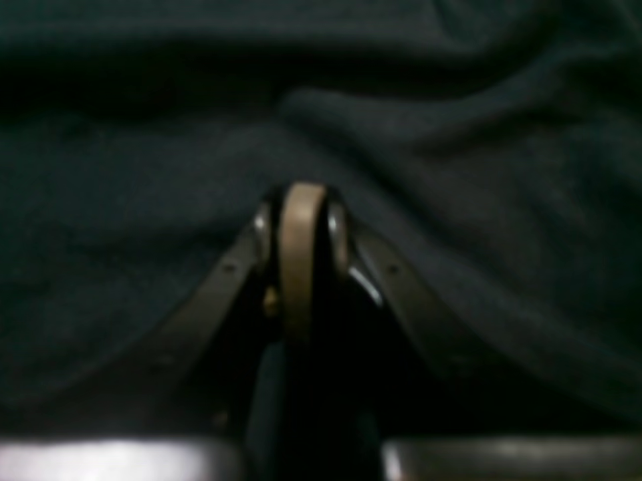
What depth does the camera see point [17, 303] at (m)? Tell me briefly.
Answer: Point [17, 303] sits 0.138 m from the camera.
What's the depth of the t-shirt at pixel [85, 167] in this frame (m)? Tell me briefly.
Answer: The camera is separated from the t-shirt at pixel [85, 167] by 0.151 m.
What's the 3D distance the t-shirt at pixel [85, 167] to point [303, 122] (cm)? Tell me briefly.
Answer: The direct distance between the t-shirt at pixel [85, 167] and point [303, 122] works out to 9.3 cm.
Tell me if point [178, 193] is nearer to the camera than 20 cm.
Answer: yes
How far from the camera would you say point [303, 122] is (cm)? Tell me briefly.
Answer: From the lens, point [303, 122] is about 14.8 cm away.
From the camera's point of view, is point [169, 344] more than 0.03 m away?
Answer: yes
